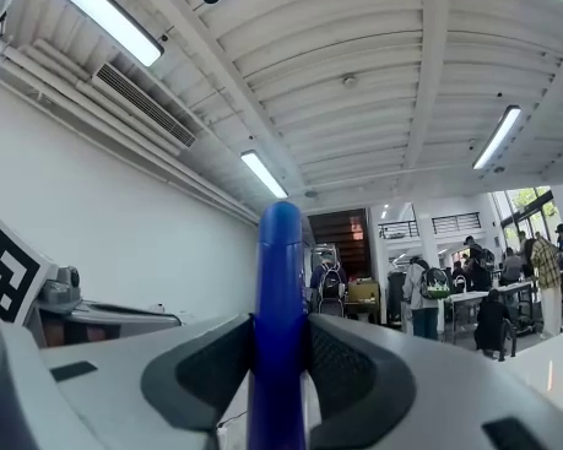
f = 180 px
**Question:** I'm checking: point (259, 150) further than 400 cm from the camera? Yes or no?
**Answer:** No.

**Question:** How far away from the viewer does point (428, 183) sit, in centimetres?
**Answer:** Somewhere near 301.7 cm.

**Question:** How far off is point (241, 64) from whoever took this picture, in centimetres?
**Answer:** 128.7 cm or so.

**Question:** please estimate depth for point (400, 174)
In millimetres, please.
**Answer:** Approximately 2815 mm.

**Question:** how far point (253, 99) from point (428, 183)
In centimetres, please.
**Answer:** My estimate is 348.7 cm.

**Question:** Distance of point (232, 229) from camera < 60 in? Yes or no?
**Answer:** No.

